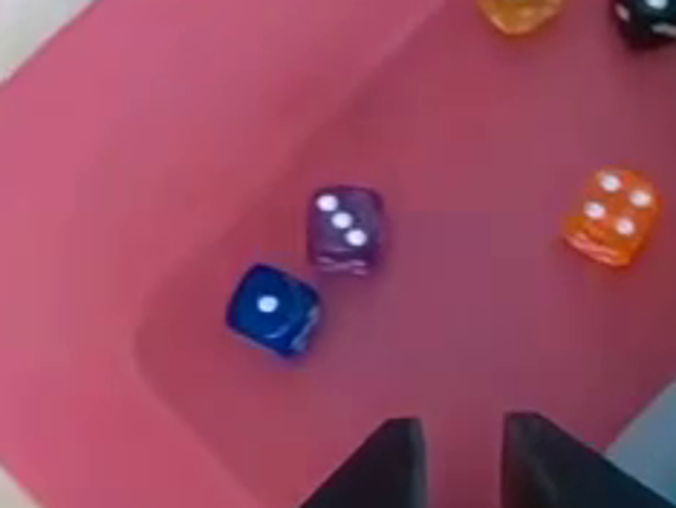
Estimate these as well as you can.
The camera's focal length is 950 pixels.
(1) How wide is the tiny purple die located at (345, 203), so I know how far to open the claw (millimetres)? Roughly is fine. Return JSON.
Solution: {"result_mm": 14}
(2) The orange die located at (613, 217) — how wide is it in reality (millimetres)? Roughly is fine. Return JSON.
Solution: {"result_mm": 14}
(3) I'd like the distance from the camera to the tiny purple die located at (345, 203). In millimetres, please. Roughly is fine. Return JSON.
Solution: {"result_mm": 172}
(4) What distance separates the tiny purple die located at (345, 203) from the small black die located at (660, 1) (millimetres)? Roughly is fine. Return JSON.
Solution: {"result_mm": 70}
